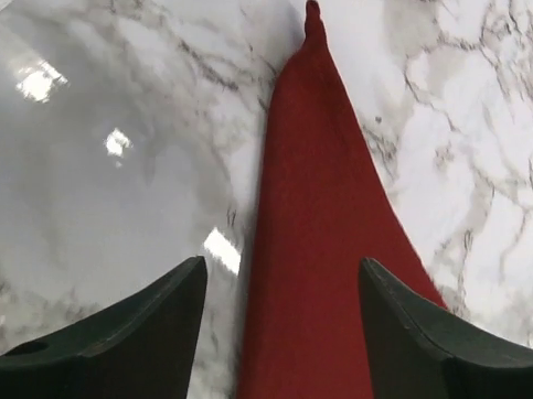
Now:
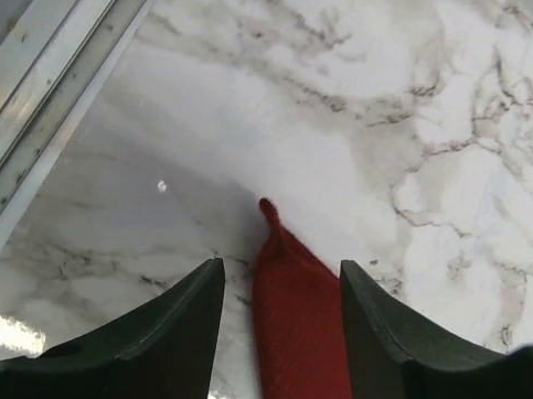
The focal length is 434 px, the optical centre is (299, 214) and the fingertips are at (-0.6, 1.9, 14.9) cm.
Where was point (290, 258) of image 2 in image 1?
[315, 76]
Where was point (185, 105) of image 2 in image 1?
out of view
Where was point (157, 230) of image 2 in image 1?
[206, 3]
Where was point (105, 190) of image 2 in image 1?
out of view
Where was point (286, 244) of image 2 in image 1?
[316, 59]
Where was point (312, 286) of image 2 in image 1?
[327, 109]
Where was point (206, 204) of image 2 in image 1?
out of view
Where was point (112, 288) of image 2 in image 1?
[153, 40]
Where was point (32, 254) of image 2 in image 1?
out of view
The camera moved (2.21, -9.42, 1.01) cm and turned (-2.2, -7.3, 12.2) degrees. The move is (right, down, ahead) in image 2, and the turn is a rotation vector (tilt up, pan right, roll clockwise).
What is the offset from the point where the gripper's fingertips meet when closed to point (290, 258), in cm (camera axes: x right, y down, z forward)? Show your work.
Match in image 1: (315, 76)
Lens distortion: small
With the camera's turn undone = (315, 76) rotated by (2.2, 7.3, -12.2) degrees = (339, 50)
Disparity in y = 50 - 258 = -208 px
Pixels from centre = 50 - 214 = -164 px
Depth = (focal length * move down - pixels from centre * move ahead) / disparity = (434 * (-9.42) - (-164) * 1.01) / (-208) = (-4088.28 - (-165.64)) / (-208) = -3922.64 / (-208) = 18.9 cm
Right of the camera = (x - centre x) * depth / focal length = (290 - 299) * 18.9 / 434 = -0.4 cm
Down from the camera = (y - centre y) * depth / focal length = (258 - 214) * 18.9 / 434 = 1.9 cm
From the fingertips = (right, down, depth) - fingertips = (-0.4, 1.9, 18.9) - (-0.6, 1.9, 14.9) = (0.2, 0.0, 4.0) cm
If I closed now, would that point be between the fingertips? no
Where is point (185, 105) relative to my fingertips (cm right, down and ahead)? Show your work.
Match in image 1: out of view, so can't triangulate
Depth ~ 16.9 cm
Right of the camera = (x - centre x) * depth / focal length = (185 - 299) * 16.9 / 434 = -4.4 cm
Down from the camera = (y - centre y) * depth / focal length = (105 - 214) * 16.9 / 434 = -4.2 cm
From the fingertips = (right, down, depth) - fingertips = (-4.4, -4.2, 16.9) - (-0.6, 1.9, 14.9) = (-3.8, -6.1, 2.0) cm
If I closed now, would that point be between the fingertips? no
